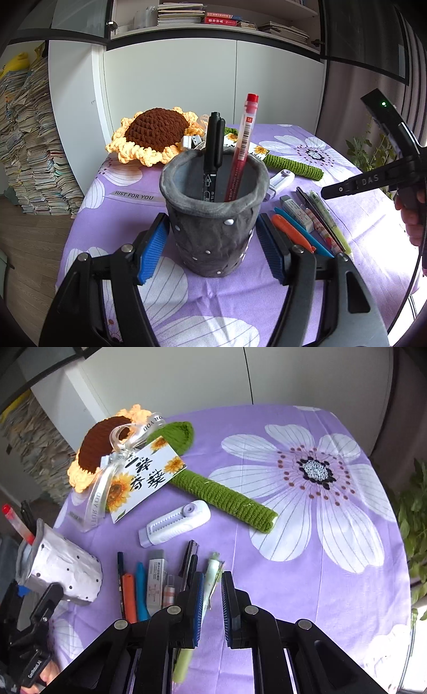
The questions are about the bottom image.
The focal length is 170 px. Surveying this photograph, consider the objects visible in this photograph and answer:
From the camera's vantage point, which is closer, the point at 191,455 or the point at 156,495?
the point at 156,495

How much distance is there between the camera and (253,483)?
0.19m

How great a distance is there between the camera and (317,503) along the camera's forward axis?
16.3 centimetres

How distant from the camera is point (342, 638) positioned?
0.09 meters

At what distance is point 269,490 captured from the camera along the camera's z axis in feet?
0.61

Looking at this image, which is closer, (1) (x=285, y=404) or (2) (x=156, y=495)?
(2) (x=156, y=495)

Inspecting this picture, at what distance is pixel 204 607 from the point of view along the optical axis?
0.13m

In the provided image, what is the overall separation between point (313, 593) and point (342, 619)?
1.56 inches

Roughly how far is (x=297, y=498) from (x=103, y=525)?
0.830 feet

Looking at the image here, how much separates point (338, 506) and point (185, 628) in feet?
0.61

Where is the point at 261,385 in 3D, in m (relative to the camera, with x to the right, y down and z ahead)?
(0.147, -0.424, 0.408)

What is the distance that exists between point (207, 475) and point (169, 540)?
93 mm

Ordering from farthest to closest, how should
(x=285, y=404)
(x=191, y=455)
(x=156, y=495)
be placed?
(x=285, y=404)
(x=191, y=455)
(x=156, y=495)

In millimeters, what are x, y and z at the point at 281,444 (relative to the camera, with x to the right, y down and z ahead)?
(97, -110, 221)

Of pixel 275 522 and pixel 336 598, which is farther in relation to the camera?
pixel 275 522

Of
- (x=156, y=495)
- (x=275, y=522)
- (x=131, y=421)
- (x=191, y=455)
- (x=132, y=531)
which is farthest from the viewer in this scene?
(x=131, y=421)

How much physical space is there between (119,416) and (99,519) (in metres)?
0.21

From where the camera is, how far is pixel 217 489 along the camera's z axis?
16.9cm

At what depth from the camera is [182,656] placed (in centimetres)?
10.9

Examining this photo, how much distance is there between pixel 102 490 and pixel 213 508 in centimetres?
14.2

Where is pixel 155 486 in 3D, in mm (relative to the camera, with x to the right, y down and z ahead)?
(-65, -39, 188)

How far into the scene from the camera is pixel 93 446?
9.03 inches

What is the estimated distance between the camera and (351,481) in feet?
0.55
